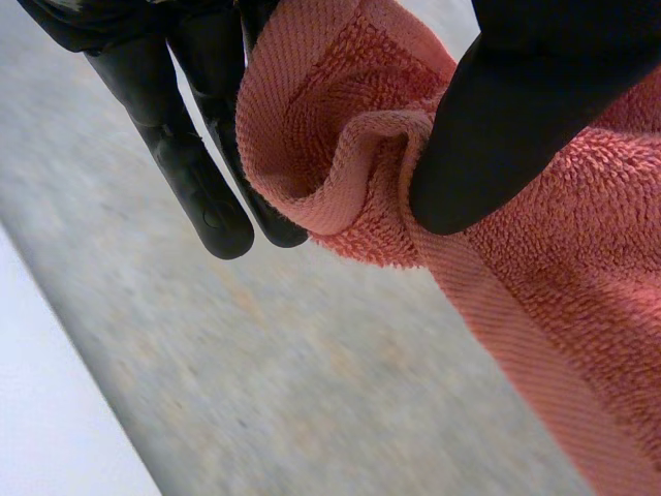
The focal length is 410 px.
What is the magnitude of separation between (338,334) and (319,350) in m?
0.031

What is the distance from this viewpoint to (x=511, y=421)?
1.474ft

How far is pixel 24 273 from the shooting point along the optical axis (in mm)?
602

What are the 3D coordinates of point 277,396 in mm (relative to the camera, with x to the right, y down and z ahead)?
(-67, 178, 499)

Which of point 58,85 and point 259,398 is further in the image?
point 58,85

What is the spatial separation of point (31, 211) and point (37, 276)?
113 millimetres

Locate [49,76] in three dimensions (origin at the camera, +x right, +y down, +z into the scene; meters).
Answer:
(-0.501, -0.310, 0.712)

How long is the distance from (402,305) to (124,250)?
40.6cm

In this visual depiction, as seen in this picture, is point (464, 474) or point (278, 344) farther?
point (278, 344)

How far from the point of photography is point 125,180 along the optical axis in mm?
624

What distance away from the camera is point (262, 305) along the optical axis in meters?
0.533

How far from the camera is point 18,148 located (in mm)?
679

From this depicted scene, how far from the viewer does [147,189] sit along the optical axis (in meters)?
0.613

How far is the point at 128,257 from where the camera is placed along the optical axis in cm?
58.6

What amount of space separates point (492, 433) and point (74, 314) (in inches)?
22.53

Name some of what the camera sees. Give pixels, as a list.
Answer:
- towel (352, 154)

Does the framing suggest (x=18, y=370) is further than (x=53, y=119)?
No

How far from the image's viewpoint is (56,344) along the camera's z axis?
545 millimetres
